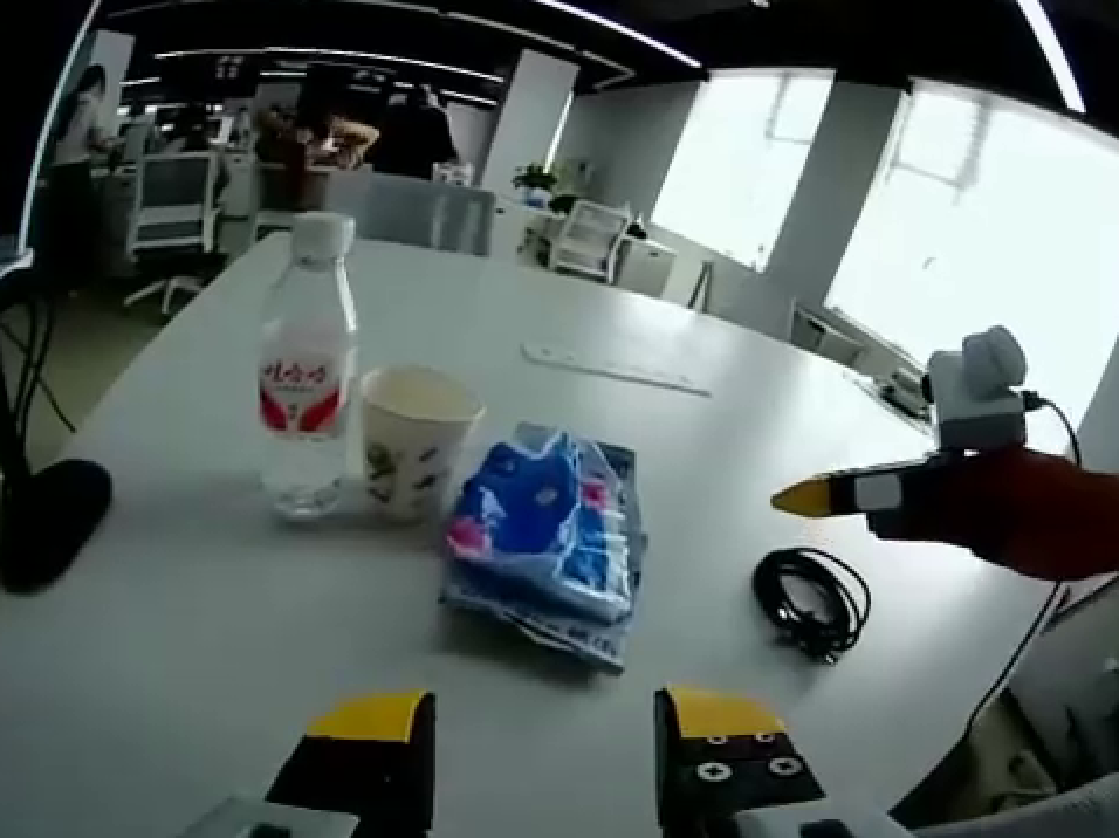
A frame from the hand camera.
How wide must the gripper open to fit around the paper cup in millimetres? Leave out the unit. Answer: 56
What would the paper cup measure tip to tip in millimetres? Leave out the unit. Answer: 89
